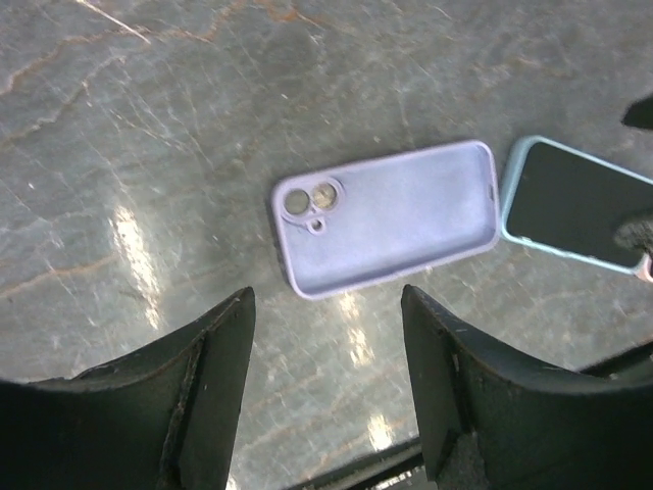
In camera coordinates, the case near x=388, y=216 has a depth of 26.5 cm.
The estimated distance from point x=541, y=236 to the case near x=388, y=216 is 11.9 cm.
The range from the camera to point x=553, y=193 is 28.8 cm.
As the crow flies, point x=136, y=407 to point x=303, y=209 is 19.4 cm.
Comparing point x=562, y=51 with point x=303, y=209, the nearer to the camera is point x=303, y=209.
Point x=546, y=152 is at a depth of 28.0 cm.
